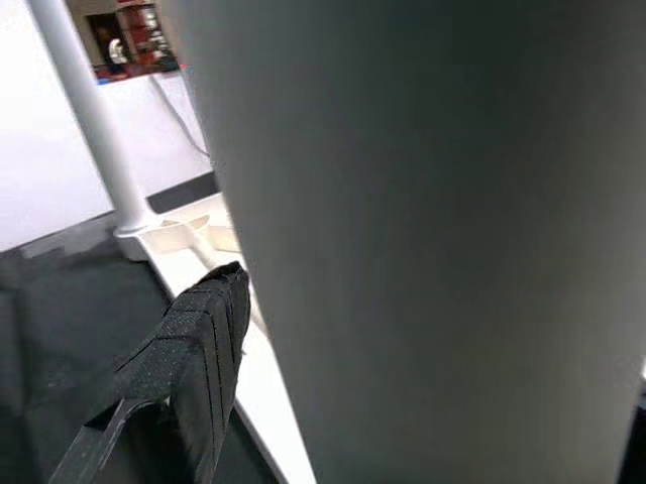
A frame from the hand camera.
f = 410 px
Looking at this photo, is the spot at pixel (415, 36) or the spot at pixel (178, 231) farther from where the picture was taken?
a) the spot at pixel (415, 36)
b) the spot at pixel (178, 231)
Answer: b
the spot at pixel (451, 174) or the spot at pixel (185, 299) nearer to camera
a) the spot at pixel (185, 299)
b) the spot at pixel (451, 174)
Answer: b
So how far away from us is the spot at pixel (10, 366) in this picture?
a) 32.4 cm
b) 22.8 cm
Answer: a
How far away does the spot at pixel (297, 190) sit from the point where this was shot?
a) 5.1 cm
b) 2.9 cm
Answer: a
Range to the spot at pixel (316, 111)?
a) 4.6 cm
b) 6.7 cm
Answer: a
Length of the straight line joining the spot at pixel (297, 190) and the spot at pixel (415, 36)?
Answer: 2.2 cm.
